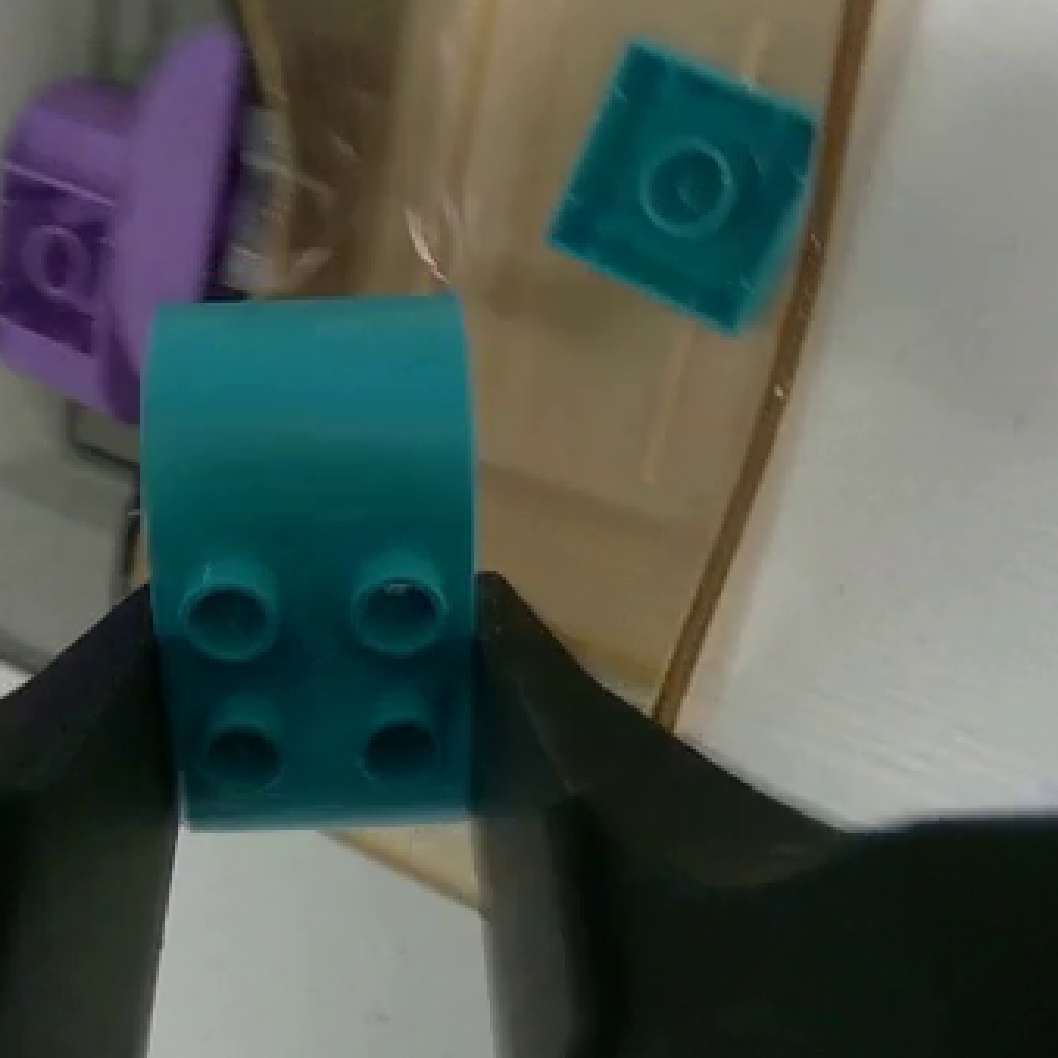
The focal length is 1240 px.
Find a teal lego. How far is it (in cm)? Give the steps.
Position in the image: (307, 419)
Edge pixels: (308, 301), (308, 825)
Size in the image = 825 − 301 = 524 px
Actual size ≈ 5.5 cm
Distance from the camera = focal length × actual size / size in the image = 1240 × 5.5 / 524 = 13.0 cm
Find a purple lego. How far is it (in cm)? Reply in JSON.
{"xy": [120, 176], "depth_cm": 21.9}
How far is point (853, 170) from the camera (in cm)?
18.4
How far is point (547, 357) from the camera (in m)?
0.213
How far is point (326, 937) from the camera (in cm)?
27.1
